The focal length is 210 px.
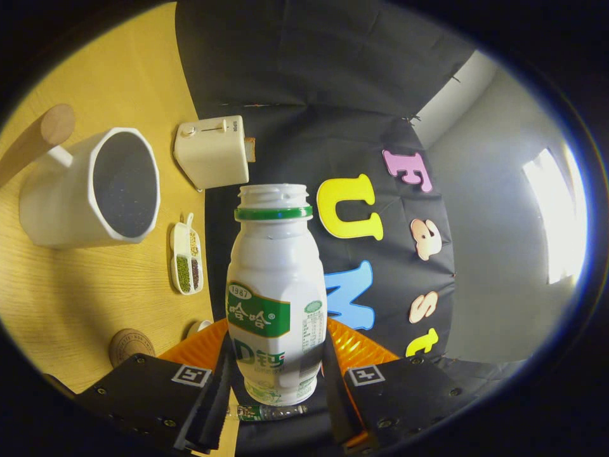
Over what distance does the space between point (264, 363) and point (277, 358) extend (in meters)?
0.010

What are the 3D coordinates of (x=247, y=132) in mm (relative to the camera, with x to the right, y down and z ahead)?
(-289, -596, 976)

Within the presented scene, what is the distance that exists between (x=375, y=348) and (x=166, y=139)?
598 mm

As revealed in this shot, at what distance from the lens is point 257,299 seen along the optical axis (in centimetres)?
8.4

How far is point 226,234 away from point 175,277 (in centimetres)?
47.3

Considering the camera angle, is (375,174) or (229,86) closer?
(229,86)

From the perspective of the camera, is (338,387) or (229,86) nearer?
(338,387)

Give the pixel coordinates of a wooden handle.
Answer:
(33,143)

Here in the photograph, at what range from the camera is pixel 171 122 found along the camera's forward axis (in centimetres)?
42.2

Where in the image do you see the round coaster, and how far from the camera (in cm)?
(130,346), 15.0 cm

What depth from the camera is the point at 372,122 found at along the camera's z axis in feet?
3.932

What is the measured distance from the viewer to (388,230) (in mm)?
1006

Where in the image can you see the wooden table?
(80,298)

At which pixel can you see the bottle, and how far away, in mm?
(275, 298), 84 mm

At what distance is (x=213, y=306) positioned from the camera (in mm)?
714

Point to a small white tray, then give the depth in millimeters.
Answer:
[187, 257], 430 millimeters

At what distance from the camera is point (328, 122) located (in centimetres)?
112.3

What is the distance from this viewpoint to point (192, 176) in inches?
20.29

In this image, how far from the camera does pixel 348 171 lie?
1071mm

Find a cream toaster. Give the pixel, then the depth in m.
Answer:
(212, 152), 0.449 m

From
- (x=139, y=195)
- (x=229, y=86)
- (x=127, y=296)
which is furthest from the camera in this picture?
(x=229, y=86)

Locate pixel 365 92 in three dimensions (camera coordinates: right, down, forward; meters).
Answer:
(0.400, -0.942, 0.962)

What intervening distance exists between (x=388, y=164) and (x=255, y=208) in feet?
4.239
